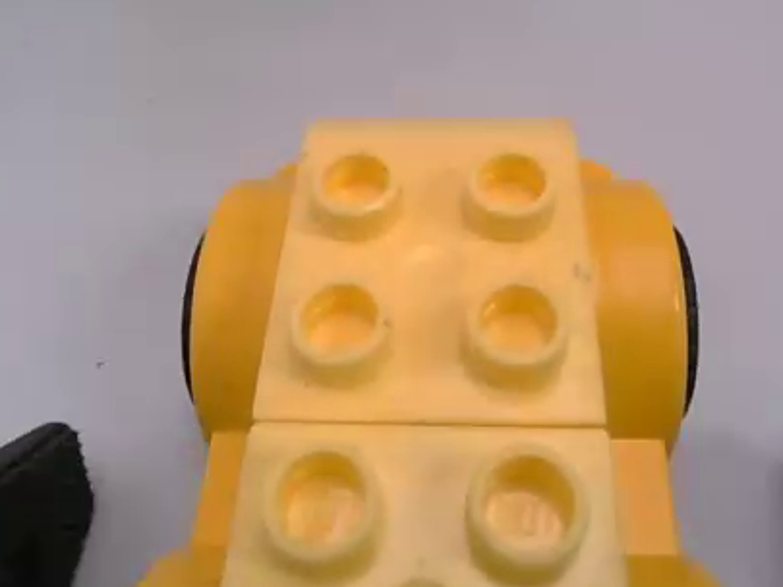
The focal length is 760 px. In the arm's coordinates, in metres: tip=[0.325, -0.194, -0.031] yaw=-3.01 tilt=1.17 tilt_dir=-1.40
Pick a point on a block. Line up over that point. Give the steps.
Block: pixel (376, 531)
Where the gripper would land: (445, 460)
Gap right in the image ≈ -0.002 m
Gap up in the image ≈ -0.018 m
Image right, in the arm's axes = (cos(yaw), sin(yaw)) = (cos(-3.01), sin(-3.01)) = (-0.991, -0.131)
Image up, in the arm's axes = (-sin(yaw), cos(yaw)) = (0.131, -0.991)
Move = gap right × image right + gap up × image up = -0.002 × (-0.991, -0.131) + (-0.018) × (0.131, -0.991) = (0.000, 0.018) m
Target = tip + move = (0.325, -0.194) + (0.000, 0.018) = (0.325, -0.176) m
Length of the move = √(0.000² + 0.018²) = 0.018 m
Lined up already (within 0.02 m)? 0.018 < 0.02, so yes
